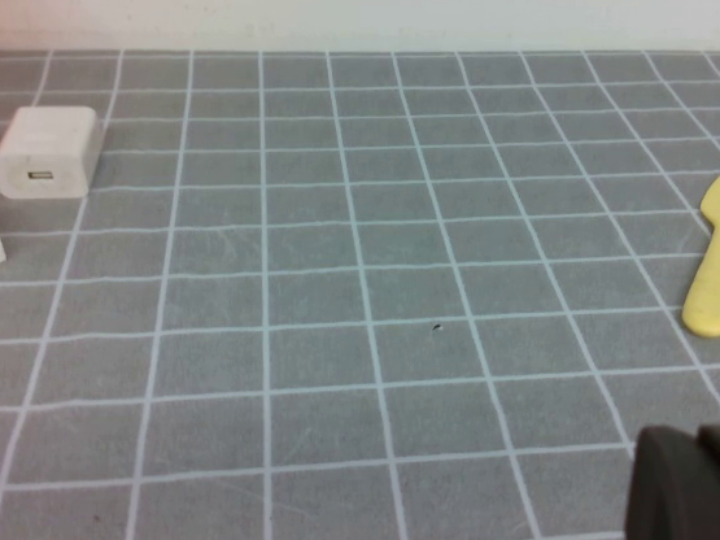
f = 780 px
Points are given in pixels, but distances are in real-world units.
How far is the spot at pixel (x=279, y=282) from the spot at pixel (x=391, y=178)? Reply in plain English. The spot at pixel (x=391, y=178) lies at a distance from the spot at pixel (x=279, y=282) of about 11.7 centimeters.
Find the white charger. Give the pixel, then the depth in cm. (x=47, y=151), 43.1 centimeters
